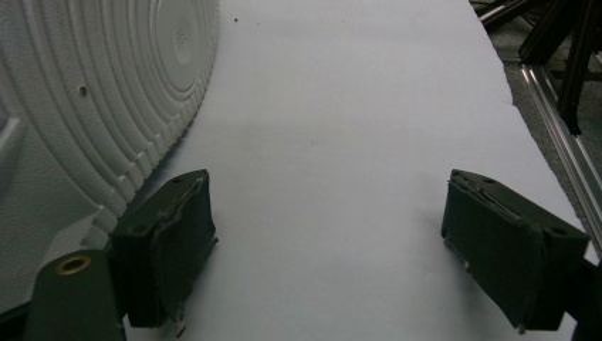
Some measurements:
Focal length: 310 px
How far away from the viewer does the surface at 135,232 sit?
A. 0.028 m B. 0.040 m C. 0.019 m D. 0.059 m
D. 0.059 m
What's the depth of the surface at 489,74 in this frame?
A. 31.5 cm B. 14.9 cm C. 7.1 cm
B. 14.9 cm
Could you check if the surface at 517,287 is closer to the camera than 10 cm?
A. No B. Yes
B. Yes
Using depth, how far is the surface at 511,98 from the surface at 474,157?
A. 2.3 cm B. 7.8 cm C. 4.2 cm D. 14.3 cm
C. 4.2 cm
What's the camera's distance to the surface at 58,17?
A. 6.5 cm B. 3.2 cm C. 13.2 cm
A. 6.5 cm
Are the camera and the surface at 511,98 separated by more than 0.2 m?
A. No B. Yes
A. No
